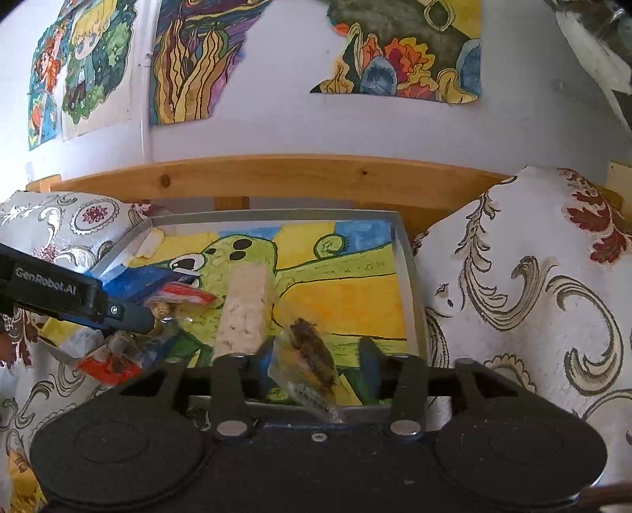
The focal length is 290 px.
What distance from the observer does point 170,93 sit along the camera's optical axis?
383 mm

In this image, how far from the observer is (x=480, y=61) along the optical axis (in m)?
0.291

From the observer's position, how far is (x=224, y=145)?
414mm

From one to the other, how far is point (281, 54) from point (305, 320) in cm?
37.0

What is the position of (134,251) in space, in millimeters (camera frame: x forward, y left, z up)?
(348, 254, 27)

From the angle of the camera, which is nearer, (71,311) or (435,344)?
(71,311)

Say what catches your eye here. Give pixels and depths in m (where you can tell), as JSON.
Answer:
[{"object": "small clear pouch", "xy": [311, 362]}, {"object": "shallow tray", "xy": [407, 276], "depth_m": 0.256}, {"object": "rice cracker bar", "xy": [245, 311], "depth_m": 0.217}, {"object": "wooden rail", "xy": [277, 177], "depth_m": 0.356}, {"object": "larger cushion", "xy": [533, 284], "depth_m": 0.157}]

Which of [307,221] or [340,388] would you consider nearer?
[340,388]

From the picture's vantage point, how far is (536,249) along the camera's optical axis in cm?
16.9

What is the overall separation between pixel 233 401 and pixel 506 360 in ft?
0.535

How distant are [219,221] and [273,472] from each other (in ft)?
1.229

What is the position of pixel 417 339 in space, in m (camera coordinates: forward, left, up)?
(0.192, -0.067, -0.047)

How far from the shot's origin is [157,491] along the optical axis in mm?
33

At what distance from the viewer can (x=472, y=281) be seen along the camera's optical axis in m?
0.206

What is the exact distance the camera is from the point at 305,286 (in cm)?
28.7

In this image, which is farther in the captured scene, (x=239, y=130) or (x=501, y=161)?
(x=239, y=130)

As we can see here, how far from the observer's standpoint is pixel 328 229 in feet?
1.159

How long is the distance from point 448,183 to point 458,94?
0.476 ft
